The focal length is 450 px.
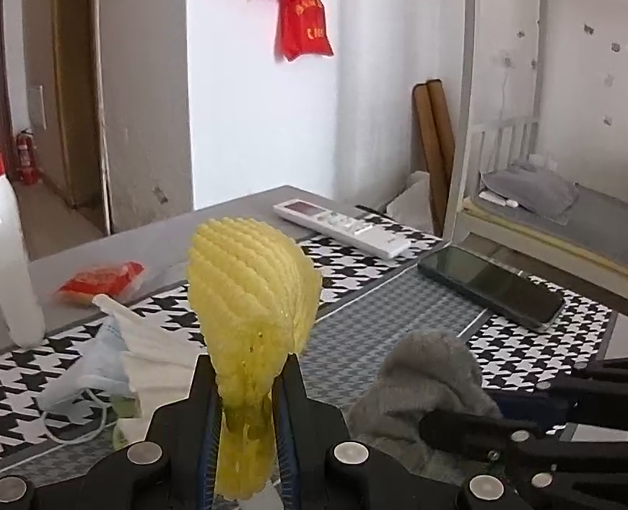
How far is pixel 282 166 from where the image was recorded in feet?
5.676

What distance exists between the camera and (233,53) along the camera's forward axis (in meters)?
1.378

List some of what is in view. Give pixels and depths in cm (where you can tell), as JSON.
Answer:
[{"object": "pump bottle", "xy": [1, 235], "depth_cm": 27.4}, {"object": "yellow foam net sleeve", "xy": [251, 304]}, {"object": "red packet", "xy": [102, 280], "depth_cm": 38.7}]

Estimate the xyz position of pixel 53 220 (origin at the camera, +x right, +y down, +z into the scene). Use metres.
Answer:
(-1.597, -0.218, 2.405)

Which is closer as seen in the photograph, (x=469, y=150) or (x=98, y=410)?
(x=98, y=410)

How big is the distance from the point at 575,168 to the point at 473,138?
909 millimetres

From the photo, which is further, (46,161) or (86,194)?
(46,161)

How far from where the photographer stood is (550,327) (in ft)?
1.319

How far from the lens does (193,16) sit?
1.222m

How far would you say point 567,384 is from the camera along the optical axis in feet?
0.564

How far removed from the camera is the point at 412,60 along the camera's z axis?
84.37 inches

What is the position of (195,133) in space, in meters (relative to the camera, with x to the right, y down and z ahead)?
(-0.383, -0.401, 1.387)

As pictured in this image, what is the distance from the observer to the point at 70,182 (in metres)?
2.500

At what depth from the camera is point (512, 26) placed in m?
1.933

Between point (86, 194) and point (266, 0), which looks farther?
point (86, 194)

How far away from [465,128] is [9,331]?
1409 mm

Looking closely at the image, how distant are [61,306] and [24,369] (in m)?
0.096

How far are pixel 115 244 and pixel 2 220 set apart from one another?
229 mm
